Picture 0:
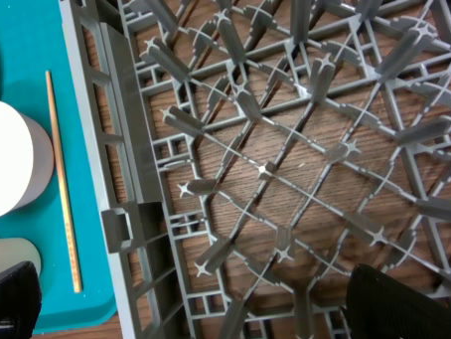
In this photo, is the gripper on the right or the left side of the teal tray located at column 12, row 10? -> right
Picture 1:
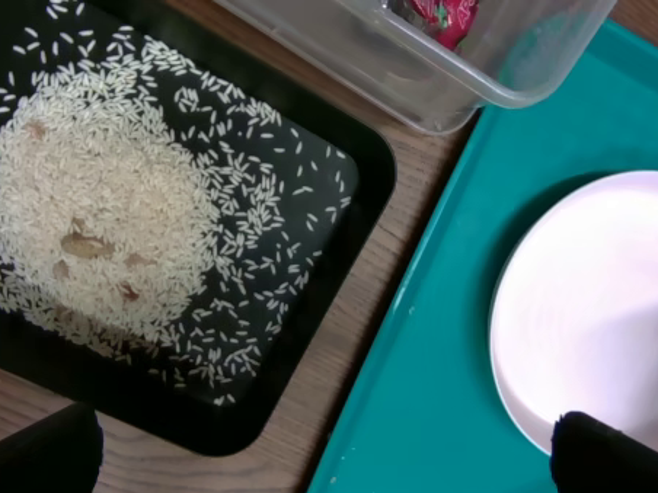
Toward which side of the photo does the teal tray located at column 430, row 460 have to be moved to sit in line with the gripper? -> left
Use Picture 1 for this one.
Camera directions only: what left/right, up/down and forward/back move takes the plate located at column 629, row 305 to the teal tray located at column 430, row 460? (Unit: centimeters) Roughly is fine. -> left 13 centimeters / down 10 centimeters / back 0 centimeters
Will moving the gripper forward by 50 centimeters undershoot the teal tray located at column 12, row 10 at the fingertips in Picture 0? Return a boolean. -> false
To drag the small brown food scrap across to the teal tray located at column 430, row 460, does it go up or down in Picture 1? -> down
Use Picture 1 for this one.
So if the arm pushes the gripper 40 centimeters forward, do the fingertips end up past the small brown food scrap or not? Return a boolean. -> true
